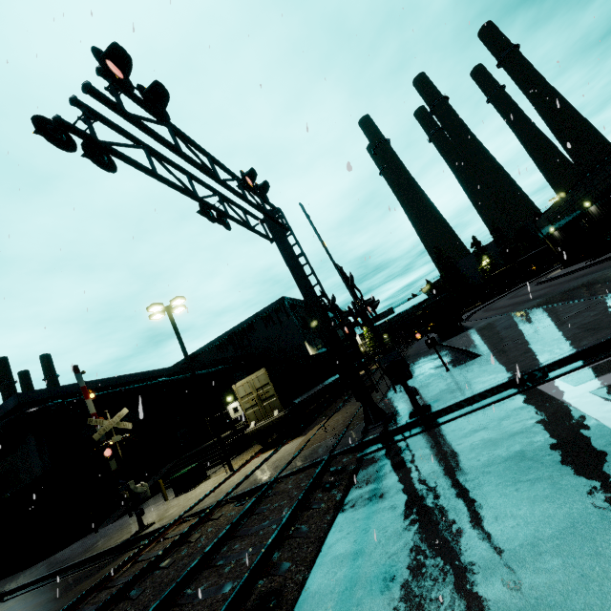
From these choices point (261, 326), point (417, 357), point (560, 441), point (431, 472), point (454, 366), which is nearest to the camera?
point (560, 441)

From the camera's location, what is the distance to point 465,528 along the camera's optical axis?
13.0ft

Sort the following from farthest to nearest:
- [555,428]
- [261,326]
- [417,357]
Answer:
1. [261,326]
2. [417,357]
3. [555,428]

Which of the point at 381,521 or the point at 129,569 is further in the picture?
the point at 129,569

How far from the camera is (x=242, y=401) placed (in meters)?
18.1

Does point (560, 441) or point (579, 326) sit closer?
point (560, 441)

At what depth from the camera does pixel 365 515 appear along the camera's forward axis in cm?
555

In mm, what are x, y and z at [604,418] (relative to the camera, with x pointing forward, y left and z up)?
(4777, -4680, -1769)

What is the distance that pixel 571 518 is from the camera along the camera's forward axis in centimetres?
331

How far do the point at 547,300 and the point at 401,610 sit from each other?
25128mm

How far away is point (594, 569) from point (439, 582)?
145 cm

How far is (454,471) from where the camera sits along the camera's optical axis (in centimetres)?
548

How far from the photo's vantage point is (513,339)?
12875 mm

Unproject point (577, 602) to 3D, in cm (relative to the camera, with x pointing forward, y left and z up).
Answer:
(251, -223, -245)

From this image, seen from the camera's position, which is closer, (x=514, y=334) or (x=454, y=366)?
(x=514, y=334)

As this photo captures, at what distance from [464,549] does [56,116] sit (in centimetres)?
851

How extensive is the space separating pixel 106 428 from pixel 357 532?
41.2 feet

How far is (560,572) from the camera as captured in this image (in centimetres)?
282

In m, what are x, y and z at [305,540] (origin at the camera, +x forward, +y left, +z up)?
(5.57, -0.01, -4.29)

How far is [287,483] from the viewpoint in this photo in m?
9.34

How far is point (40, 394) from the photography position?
22406 mm

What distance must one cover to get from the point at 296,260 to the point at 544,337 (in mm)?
9101

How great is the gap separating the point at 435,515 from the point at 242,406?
1492 centimetres
